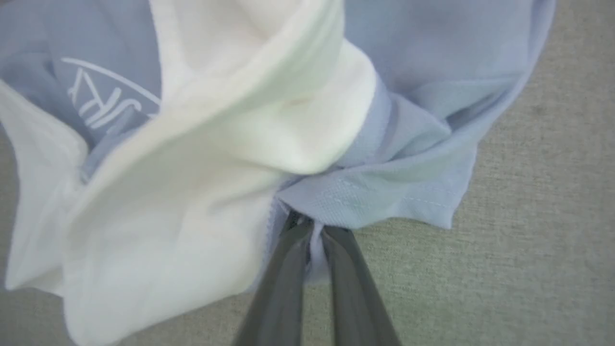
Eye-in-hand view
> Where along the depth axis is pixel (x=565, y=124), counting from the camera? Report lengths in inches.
That's 4.0 in.
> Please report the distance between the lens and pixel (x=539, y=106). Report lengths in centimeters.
Approximately 10.4 cm.
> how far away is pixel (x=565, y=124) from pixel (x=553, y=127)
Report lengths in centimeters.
Approximately 0.5 cm.
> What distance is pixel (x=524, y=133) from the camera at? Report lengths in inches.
Somewhere near 4.1 in.
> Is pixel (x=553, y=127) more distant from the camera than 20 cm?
Nope
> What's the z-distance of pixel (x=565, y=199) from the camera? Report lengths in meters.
Around 0.101 m.
